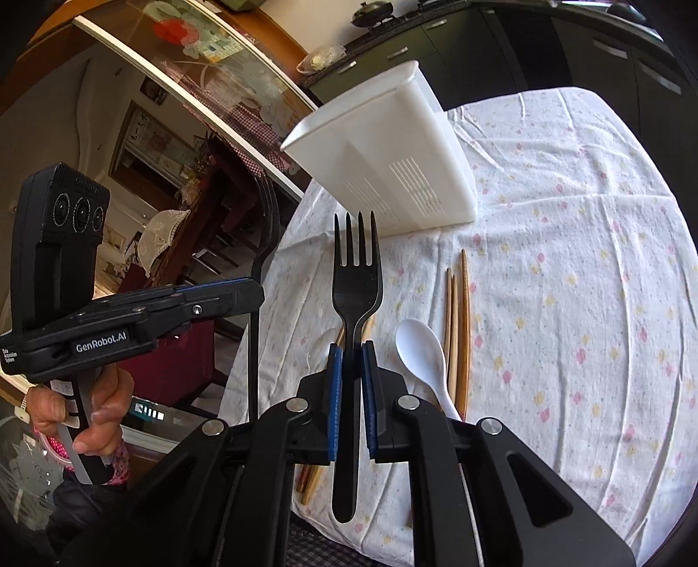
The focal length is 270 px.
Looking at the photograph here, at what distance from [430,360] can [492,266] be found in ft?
0.32

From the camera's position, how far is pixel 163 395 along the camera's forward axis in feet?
3.76

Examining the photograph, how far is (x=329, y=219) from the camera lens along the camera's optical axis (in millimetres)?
415

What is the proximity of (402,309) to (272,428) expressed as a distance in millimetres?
201

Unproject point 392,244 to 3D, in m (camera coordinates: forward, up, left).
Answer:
(0.296, 0.049, -0.051)

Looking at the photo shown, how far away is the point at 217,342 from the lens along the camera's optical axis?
2087 millimetres

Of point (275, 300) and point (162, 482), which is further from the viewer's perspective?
point (275, 300)

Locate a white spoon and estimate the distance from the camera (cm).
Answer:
(421,353), 21.6 cm

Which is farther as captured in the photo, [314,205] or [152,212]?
[152,212]

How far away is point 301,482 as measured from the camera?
213 millimetres

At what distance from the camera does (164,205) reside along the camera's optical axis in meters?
3.55

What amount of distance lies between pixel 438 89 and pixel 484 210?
1694 mm

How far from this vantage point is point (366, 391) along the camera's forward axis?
88mm

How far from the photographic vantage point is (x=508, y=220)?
220 mm

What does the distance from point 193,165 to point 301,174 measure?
1626 mm

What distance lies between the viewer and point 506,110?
28.5cm

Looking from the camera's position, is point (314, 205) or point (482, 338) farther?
point (314, 205)

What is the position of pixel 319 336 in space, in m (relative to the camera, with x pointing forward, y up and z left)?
(0.306, -0.056, 0.031)
